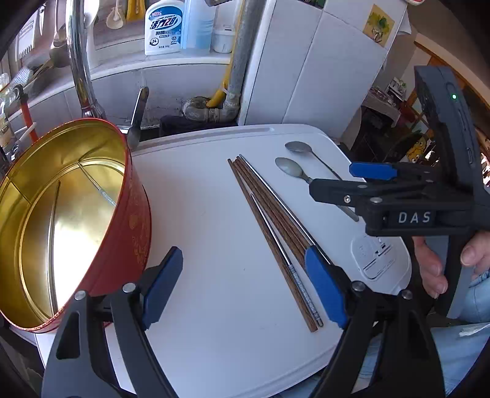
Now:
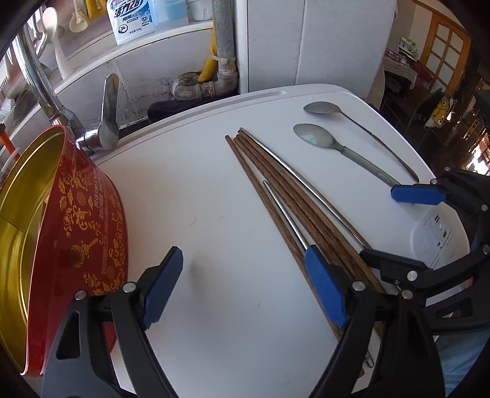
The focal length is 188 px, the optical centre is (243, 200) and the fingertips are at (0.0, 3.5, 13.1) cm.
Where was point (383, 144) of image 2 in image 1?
[339, 179]
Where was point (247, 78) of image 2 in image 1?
[246, 113]
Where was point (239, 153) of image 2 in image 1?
[237, 173]
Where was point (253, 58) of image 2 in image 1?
[254, 98]
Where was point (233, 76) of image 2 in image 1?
[235, 108]
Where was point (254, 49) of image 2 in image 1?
[257, 91]
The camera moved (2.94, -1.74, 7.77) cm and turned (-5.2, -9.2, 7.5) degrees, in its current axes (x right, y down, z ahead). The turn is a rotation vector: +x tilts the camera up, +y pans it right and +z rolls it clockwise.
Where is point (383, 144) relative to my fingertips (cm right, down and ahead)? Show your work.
Match in image 1: (339, 179)
Lens distortion: too large to triangulate
Depth by eye: about 16.9 cm
Right of the camera: about 16.6 cm
Down from the camera: about -6.6 cm
From the fingertips = (right, down, depth) - fingertips = (16.6, -6.6, 16.9) - (0.0, 3.5, 13.1) = (16.6, -10.1, 3.8) cm
Would the fingertips close on that exact spot? no
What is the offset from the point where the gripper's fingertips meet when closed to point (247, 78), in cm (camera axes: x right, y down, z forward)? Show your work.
Match in image 1: (246, 113)
Lens distortion: too large to triangulate
Depth by eye: about 25.6 cm
Right of the camera: about 0.7 cm
Down from the camera: about -19.7 cm
From the fingertips = (right, down, depth) - fingertips = (0.7, -19.7, 25.6) - (0.0, 3.5, 13.1) = (0.7, -23.2, 12.5) cm
Would the fingertips close on that exact spot? no
